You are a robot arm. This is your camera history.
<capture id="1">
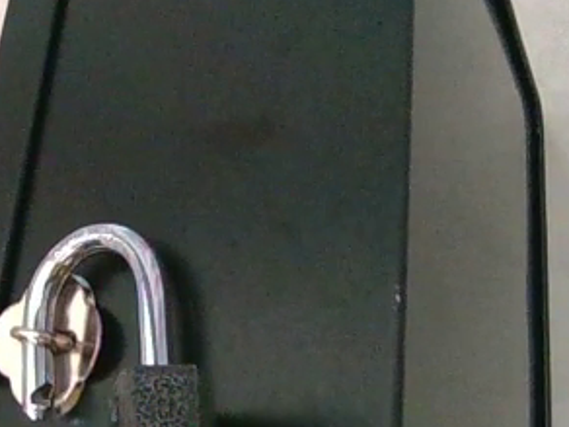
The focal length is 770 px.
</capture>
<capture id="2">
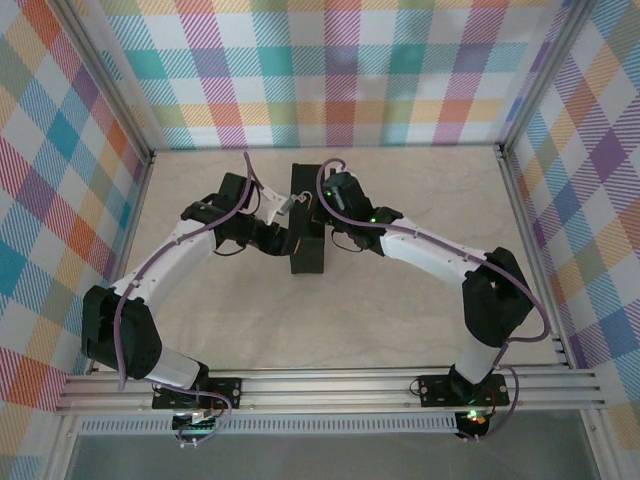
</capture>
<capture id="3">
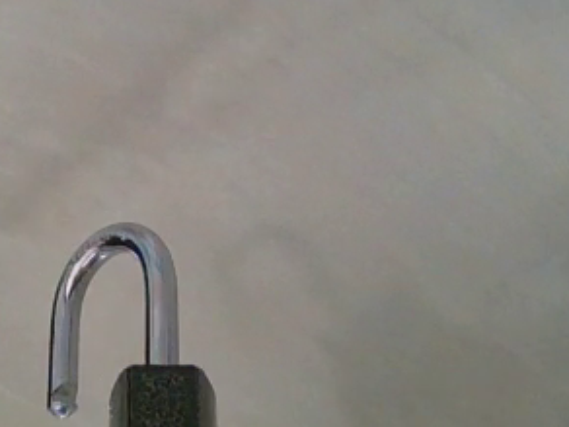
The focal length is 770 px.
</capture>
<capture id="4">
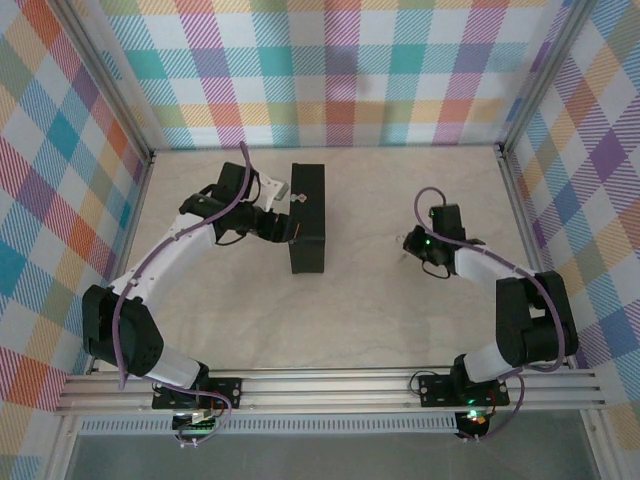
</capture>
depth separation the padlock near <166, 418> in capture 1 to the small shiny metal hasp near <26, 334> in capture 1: 37 mm
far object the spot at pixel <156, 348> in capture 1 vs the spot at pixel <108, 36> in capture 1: the spot at pixel <108, 36> in capture 1
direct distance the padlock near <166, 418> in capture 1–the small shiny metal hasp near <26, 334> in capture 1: 47 mm
